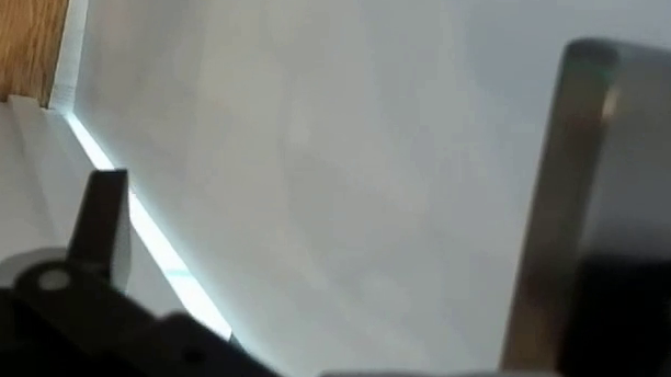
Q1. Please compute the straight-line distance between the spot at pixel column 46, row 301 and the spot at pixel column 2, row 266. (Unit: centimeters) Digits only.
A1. 36.6

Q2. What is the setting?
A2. Indoors, close to a plain pale surface

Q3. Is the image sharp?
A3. No, the image is blurry and soft.

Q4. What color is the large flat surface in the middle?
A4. It is a pale grey or off-white.

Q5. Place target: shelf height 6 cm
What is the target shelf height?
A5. 6 cm

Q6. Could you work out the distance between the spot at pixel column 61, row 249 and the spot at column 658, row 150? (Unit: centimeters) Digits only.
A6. 42.7

